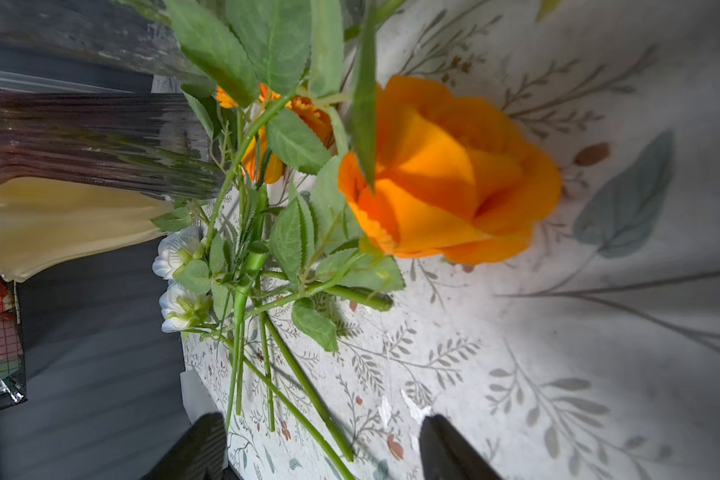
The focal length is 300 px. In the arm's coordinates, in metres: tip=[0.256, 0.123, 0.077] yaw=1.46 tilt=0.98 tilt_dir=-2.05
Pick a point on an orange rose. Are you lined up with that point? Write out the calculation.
Orange rose: at (468, 183)
Where the gripper would land if it went straight down: (456, 362)
Gap right in the picture ~ 0.023 m
Gap up in the picture ~ 0.071 m
Picture right, in the arm's axes = (cos(yaw), sin(yaw)) = (cos(1.46), sin(1.46)) = (0.111, 0.994)
Picture up, in the arm's axes = (-sin(yaw), cos(yaw)) = (-0.994, 0.111)
Move = gap right * picture right + gap up * picture up = 0.023 * (0.111, 0.994) + 0.071 * (-0.994, 0.111) = (-0.068, 0.031) m
Goal = tip + move = (0.256, 0.123) + (-0.068, 0.031) = (0.188, 0.154) m
Length of the move = sqrt((-0.068)**2 + 0.031**2) = 0.075 m
Lined up (within 0.02 m)? 0.075 >= 0.02, so no
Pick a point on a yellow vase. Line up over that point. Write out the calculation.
Yellow vase: at (51, 222)
Where the gripper would land if it went straight down: (456, 362)
Gap right in the picture ~ -0.421 m
Gap up in the picture ~ 0.044 m
Picture right, in the arm's axes = (cos(yaw), sin(yaw)) = (cos(1.46), sin(1.46)) = (0.111, 0.994)
Picture up, in the arm's axes = (-sin(yaw), cos(yaw)) = (-0.994, 0.111)
Move = gap right * picture right + gap up * picture up = -0.421 * (0.111, 0.994) + 0.044 * (-0.994, 0.111) = (-0.090, -0.414) m
Goal = tip + move = (0.256, 0.123) + (-0.090, -0.414) = (0.166, -0.291) m
Length of the move = sqrt((-0.090)**2 + (-0.414)**2) = 0.424 m
Already lined up (within 0.02 m)? 0.424 >= 0.02, so no
